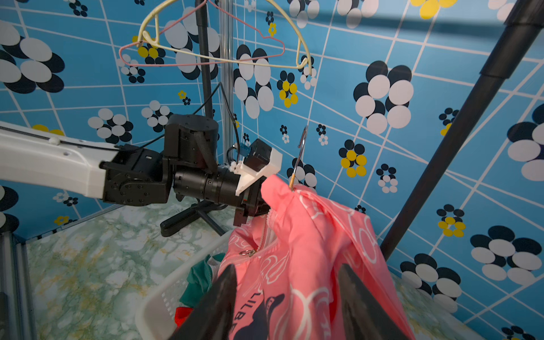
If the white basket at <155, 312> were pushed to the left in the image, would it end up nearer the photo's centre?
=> No
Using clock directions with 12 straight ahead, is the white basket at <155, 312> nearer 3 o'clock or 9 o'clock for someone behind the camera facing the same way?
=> 9 o'clock
